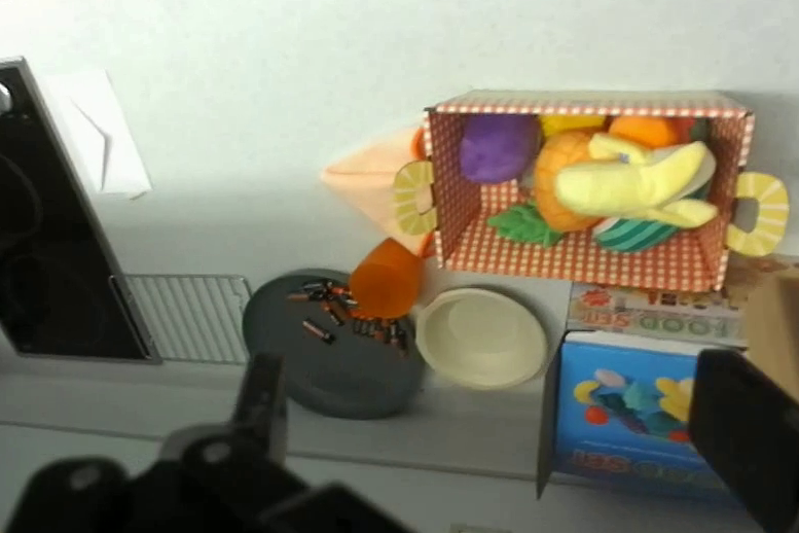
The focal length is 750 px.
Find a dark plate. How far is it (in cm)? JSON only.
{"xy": [336, 372], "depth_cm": 104.5}
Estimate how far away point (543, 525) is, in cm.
85.4
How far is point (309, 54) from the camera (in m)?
0.800
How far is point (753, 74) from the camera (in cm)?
66.9
